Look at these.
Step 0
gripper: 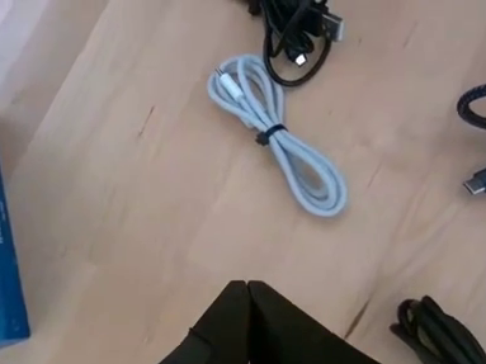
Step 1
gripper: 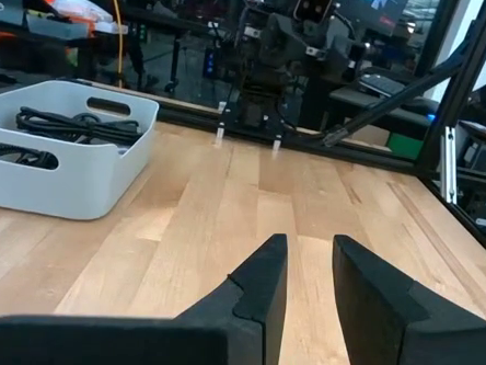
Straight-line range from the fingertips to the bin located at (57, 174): 303 millimetres.
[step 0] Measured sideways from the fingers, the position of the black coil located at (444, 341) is 102 millimetres right.
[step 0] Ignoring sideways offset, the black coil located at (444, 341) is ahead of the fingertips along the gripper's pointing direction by 66 millimetres.
